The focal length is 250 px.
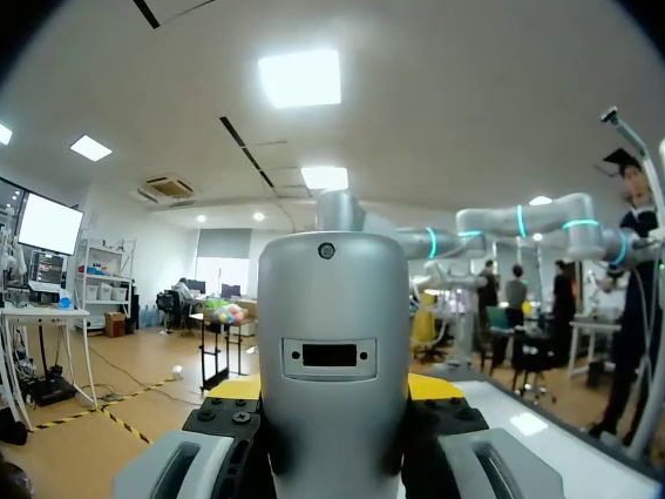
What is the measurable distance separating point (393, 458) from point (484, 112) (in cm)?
253.7

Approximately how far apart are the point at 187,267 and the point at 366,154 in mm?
4860

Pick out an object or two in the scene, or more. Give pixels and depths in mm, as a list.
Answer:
- probe (332, 332): 66 mm

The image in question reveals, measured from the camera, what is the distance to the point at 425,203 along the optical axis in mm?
3965

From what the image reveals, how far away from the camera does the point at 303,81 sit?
159.9 cm

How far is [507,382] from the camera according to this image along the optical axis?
1989 mm

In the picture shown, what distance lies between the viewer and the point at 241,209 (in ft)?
14.659

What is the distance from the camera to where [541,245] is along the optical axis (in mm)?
3513

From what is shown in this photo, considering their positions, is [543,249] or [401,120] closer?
[401,120]

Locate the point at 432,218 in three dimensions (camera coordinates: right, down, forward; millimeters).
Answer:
(1812, -580, 4272)

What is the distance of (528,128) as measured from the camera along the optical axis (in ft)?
5.526

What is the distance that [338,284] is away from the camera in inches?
2.68

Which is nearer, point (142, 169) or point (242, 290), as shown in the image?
point (142, 169)

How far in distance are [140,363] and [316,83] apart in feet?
11.212

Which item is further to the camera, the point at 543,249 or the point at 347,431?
the point at 543,249

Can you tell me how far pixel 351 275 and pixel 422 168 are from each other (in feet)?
10.751

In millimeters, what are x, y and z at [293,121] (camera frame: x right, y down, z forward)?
(-390, -1282, 2231)

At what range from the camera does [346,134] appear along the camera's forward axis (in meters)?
2.434
